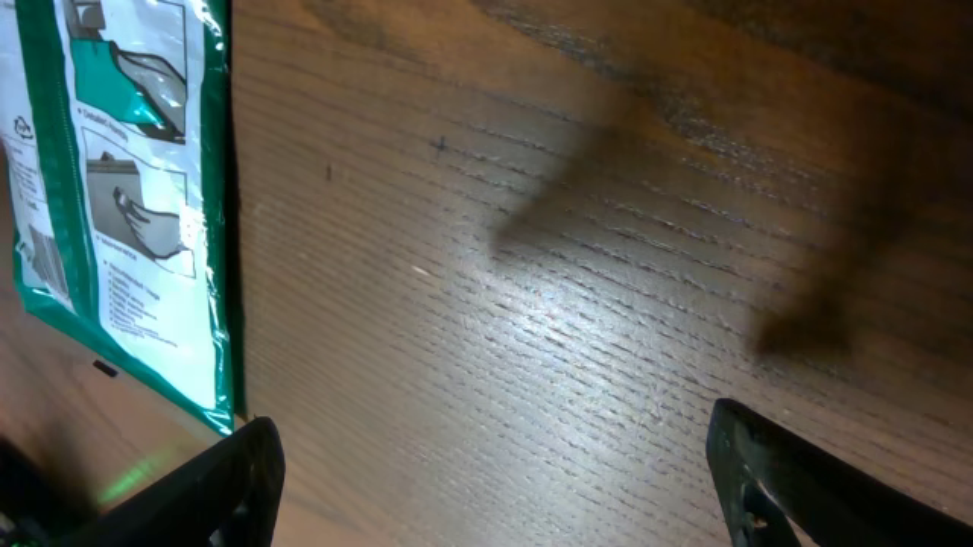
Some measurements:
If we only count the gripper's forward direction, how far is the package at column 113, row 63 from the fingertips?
8.1 cm.
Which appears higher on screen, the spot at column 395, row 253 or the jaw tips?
The spot at column 395, row 253.
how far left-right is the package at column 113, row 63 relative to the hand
Left 10.7 cm.
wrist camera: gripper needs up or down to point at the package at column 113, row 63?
Up.
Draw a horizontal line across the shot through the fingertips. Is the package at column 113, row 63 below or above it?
Above.
